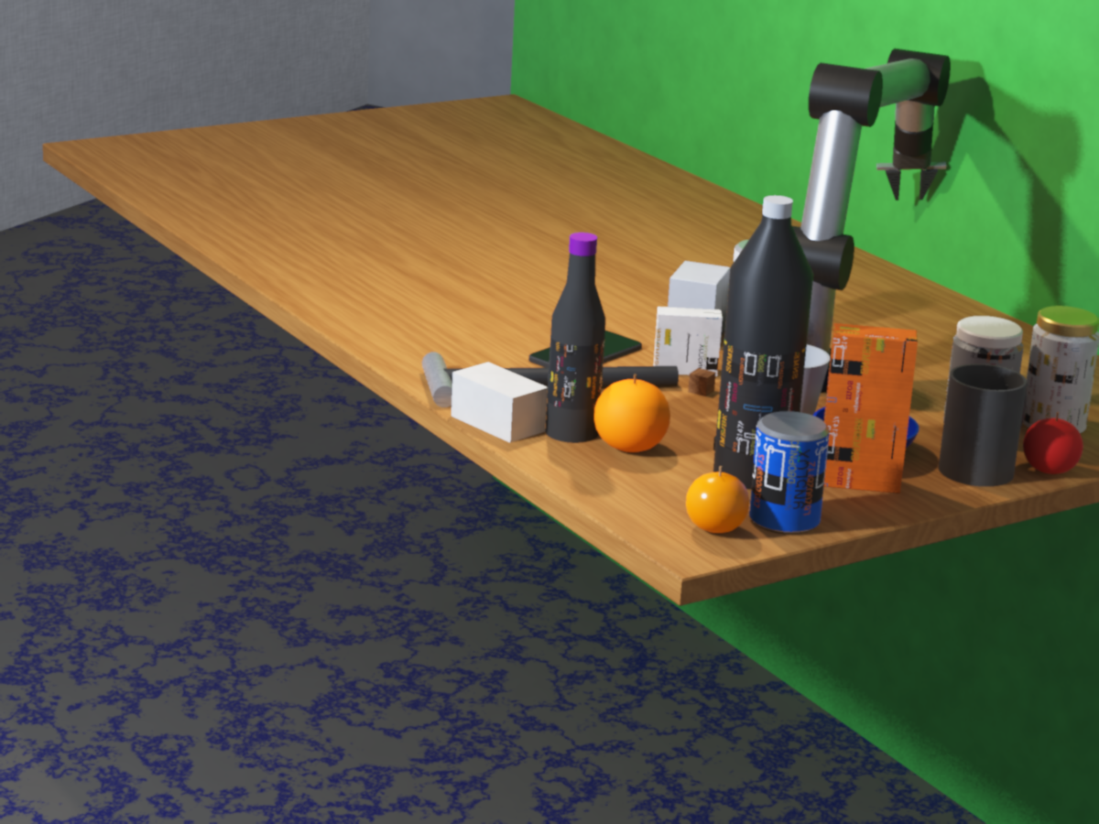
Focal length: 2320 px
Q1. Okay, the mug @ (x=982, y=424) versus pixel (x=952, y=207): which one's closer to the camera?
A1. The mug @ (x=982, y=424)

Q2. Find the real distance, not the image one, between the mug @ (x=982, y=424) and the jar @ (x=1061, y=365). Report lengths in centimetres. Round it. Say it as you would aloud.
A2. Nineteen centimetres

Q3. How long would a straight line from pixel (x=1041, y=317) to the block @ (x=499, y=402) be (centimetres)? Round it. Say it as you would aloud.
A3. Sixty-three centimetres

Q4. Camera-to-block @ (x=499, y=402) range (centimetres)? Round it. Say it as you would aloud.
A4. Two hundred fifty-eight centimetres

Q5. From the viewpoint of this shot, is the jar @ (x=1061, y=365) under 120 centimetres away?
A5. No

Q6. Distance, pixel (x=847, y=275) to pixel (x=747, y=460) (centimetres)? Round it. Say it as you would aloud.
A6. Thirty-seven centimetres

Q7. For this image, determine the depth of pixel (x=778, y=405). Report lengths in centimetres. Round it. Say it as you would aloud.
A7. Two hundred forty-six centimetres

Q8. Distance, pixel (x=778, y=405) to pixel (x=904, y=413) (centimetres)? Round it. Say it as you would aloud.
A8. Thirteen centimetres

